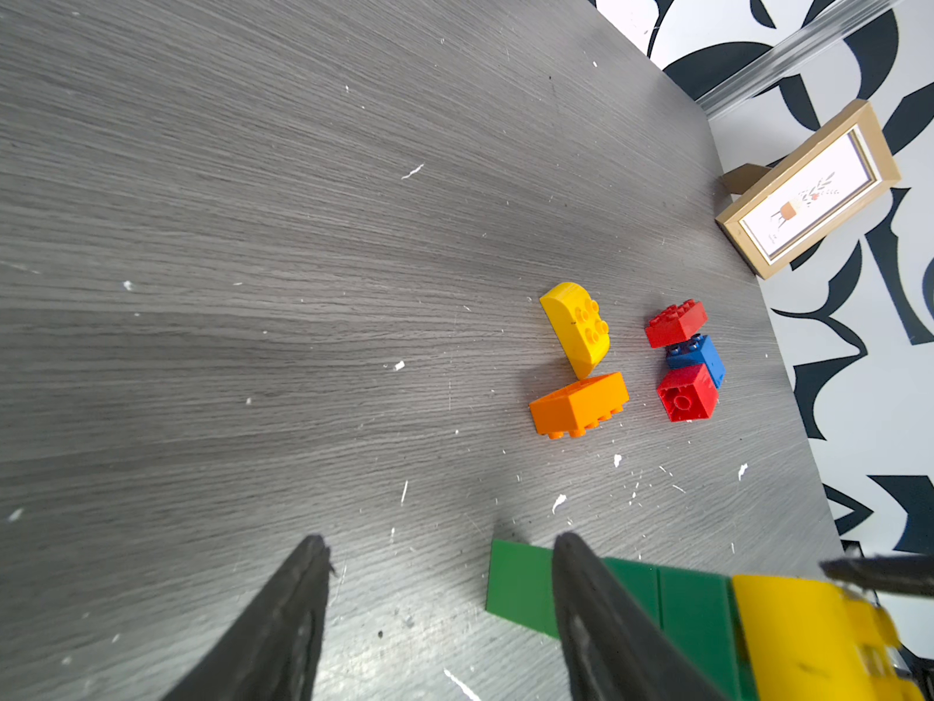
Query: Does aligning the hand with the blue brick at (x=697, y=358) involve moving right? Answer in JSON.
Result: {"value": true}
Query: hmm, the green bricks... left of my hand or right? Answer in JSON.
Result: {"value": "right"}
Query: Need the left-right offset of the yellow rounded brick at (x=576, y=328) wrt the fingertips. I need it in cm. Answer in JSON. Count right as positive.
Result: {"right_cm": 9.8}
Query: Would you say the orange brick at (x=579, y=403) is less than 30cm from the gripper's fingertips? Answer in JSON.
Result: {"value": true}
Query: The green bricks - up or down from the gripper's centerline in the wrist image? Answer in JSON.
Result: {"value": "down"}
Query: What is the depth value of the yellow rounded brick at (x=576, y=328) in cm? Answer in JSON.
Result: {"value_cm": 26.9}
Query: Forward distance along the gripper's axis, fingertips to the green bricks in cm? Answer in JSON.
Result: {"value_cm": 5.4}
